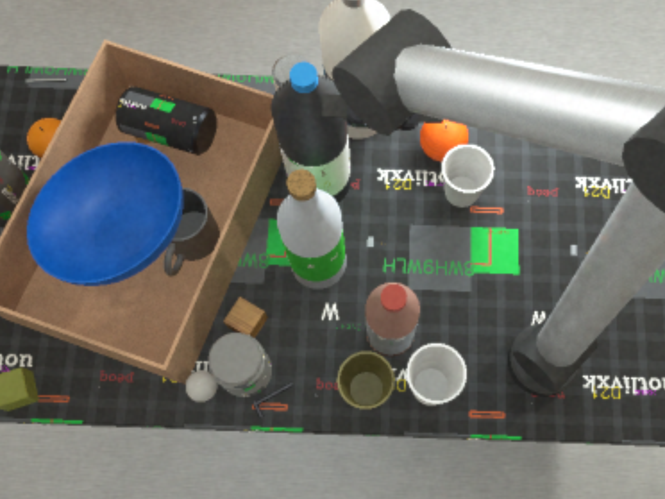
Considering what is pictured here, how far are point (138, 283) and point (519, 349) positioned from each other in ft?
1.707

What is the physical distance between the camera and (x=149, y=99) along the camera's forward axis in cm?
115.7

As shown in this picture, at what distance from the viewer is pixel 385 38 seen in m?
0.670

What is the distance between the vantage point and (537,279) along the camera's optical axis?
3.827ft

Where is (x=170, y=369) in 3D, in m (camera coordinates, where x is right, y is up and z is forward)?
(-0.194, -0.144, 1.053)

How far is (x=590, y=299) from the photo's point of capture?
75.9cm

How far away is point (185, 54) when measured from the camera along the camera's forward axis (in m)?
2.002

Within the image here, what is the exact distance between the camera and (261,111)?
1189 millimetres

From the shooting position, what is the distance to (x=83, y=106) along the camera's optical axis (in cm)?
116.7

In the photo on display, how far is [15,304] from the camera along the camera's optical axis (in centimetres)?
118.0

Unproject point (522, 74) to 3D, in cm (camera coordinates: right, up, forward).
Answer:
(13.1, 12.1, 57.8)

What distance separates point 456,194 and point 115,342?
49.7cm

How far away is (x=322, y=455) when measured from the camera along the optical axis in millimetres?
1722

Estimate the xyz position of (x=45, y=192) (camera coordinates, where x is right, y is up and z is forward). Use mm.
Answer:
(-360, 73, 1104)
